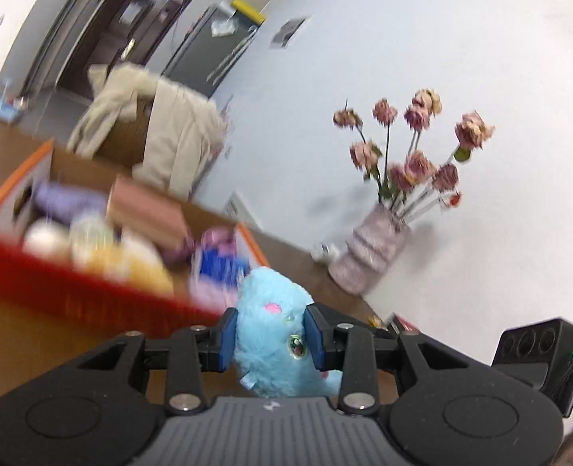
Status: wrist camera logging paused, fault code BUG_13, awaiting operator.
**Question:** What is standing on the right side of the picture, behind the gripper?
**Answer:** It is a vase with flowers in it.

**Question:** If I drew a straight line from the spot at pixel [80, 25] to the point at [74, 283], how long would it be?
**Answer:** Around 179.6 inches

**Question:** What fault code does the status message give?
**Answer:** The fault code is BUG_13.

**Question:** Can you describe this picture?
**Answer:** A black gripper holds a rounded pale blue and pink object in front of an open brown box full of assorted items, with a vase of flowers to the right.

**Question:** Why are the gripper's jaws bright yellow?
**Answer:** They aren't yellow; they're black.

